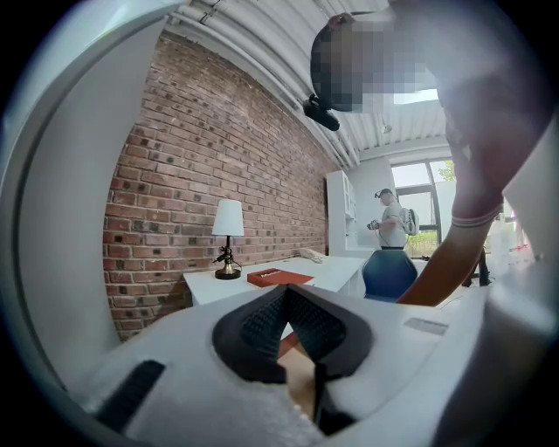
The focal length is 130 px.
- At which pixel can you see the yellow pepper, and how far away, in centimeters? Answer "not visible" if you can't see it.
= not visible
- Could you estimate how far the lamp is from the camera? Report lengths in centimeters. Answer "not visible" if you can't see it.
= 58.0
